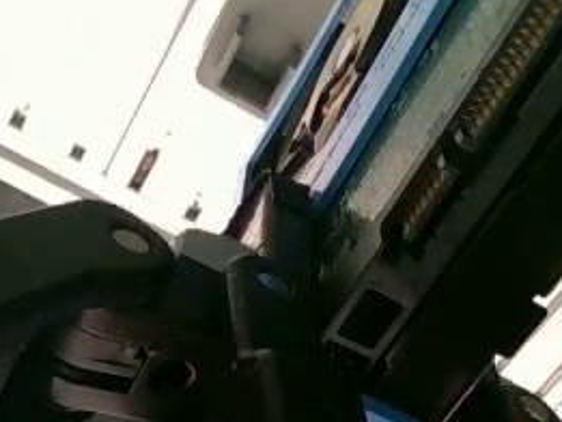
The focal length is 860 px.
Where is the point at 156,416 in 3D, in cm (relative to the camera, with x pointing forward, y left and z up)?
(10.9, 1.6, -2.7)

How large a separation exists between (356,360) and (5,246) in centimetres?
4.9

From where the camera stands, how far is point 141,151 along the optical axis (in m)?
0.541

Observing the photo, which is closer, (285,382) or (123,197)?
(285,382)

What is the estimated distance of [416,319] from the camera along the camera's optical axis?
11.5cm

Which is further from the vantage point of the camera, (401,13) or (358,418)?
(401,13)

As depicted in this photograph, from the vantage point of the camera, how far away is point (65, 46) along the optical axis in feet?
1.696

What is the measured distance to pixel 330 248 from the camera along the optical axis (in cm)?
13.3

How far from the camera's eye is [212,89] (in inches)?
19.88

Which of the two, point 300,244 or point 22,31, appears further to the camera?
point 22,31

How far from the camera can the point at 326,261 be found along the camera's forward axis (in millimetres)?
132

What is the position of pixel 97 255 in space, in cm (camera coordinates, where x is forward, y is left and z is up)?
(10.6, 2.2, -0.6)

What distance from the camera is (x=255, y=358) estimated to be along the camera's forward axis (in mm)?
97

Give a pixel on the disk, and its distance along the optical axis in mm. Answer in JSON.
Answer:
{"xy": [479, 46], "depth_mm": 112}

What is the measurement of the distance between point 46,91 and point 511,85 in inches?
18.10

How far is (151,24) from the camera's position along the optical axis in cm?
50.9

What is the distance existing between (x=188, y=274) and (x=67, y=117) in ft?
1.440
